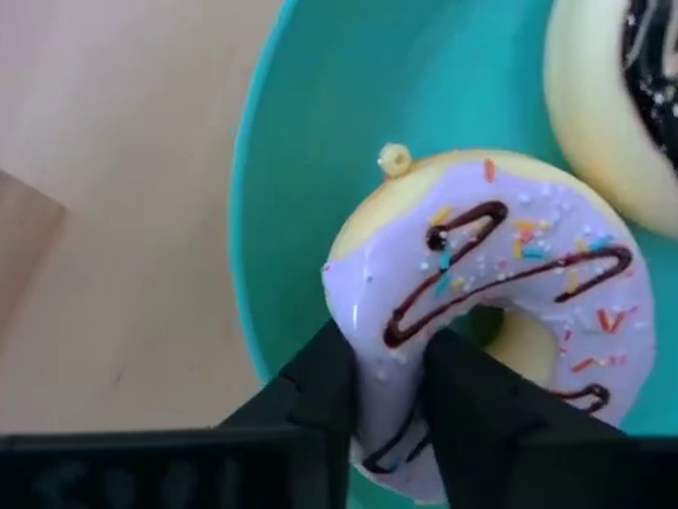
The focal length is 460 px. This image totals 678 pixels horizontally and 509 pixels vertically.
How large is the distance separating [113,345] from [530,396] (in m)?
0.10

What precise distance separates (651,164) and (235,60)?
3.74 inches

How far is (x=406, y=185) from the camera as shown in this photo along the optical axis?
88 mm

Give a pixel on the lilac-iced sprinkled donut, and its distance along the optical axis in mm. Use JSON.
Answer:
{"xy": [514, 269], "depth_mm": 87}

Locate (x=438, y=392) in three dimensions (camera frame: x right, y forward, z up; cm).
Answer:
(1.8, 8.1, -2.5)

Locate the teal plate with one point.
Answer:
(304, 156)

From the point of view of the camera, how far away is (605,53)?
9.3cm

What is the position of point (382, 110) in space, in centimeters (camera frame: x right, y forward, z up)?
(1.0, 11.0, 3.4)

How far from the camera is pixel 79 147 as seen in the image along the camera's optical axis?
110 mm

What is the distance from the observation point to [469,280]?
0.09m

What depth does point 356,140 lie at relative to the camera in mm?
110

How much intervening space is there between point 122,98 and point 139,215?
2.8 cm

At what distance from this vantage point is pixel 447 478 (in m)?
0.08

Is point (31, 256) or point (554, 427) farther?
point (31, 256)

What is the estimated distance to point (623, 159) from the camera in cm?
9.7

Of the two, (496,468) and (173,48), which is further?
(173,48)

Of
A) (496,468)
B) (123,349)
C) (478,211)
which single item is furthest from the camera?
(123,349)

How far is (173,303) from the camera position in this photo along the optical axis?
115 millimetres
